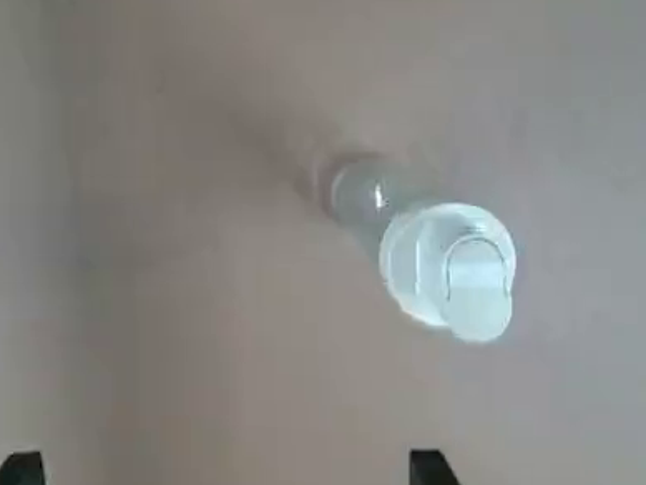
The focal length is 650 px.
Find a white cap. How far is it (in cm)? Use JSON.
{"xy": [449, 254], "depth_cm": 26.8}
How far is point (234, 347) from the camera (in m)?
0.532
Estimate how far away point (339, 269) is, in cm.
52.0
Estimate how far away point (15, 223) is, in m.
0.506
